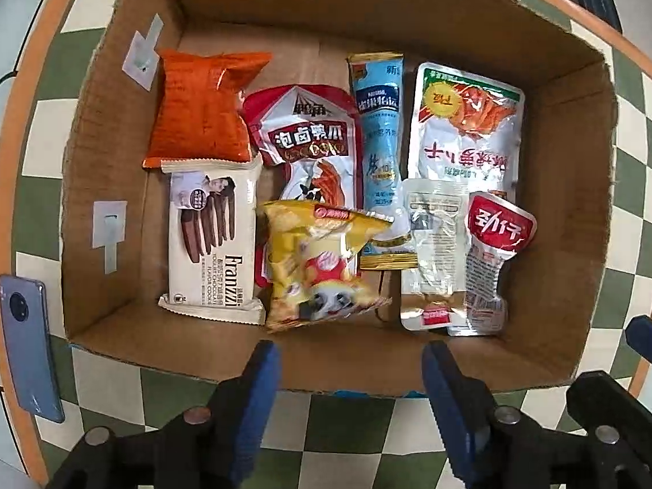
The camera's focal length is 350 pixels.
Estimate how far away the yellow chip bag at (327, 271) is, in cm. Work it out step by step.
Actual size ≈ 7.4 cm
Opposite edges: (325, 204), (330, 318)
Apparent size = √((330 − 325)² + (318 − 204)²) = 114 px
Depth = focal length × actual size ÷ apparent size = 350 × 7.4 ÷ 114 = 22.7 cm
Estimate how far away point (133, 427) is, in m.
0.263
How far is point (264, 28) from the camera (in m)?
0.235
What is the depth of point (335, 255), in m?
0.220
